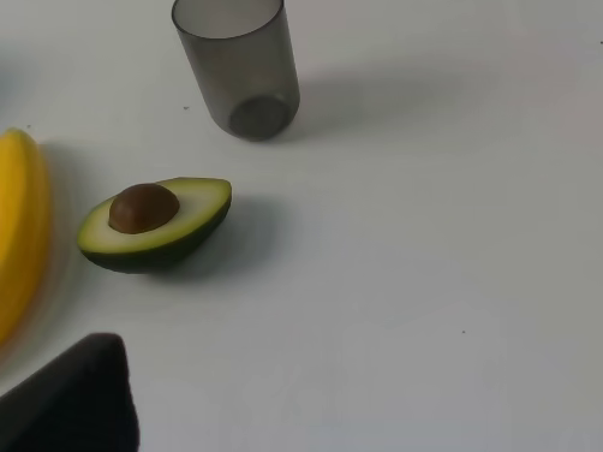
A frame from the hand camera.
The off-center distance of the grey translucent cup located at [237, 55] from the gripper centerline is 9.1cm to the left.
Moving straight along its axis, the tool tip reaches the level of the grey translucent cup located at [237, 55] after 33.0cm.
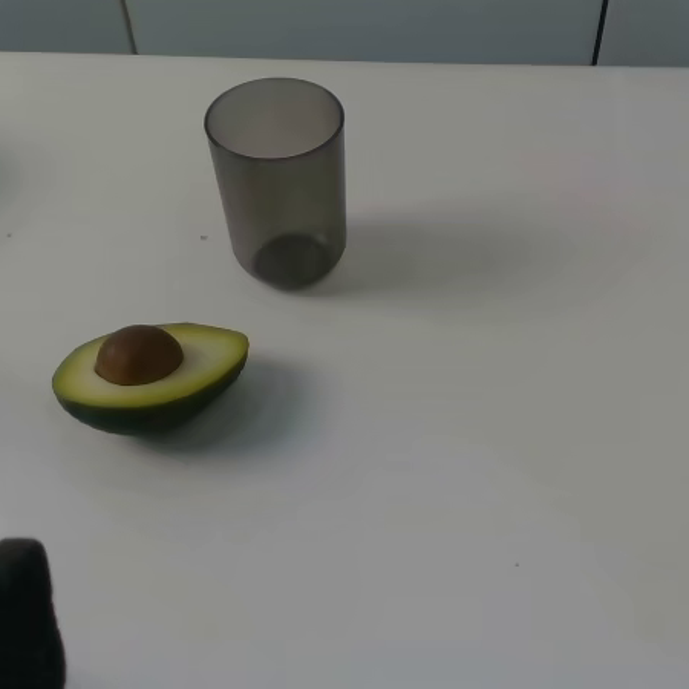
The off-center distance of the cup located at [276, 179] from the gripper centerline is 5.4cm to the left.
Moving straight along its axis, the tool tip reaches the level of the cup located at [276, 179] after 33.8cm.
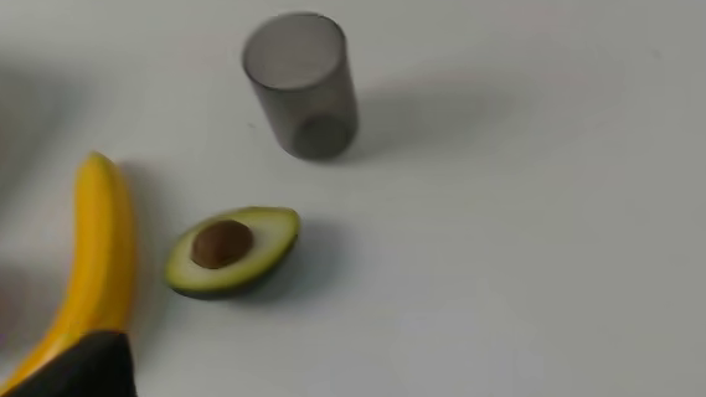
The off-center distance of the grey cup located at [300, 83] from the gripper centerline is 6.6cm to the left.
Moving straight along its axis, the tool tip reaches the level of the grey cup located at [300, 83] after 38.5cm.
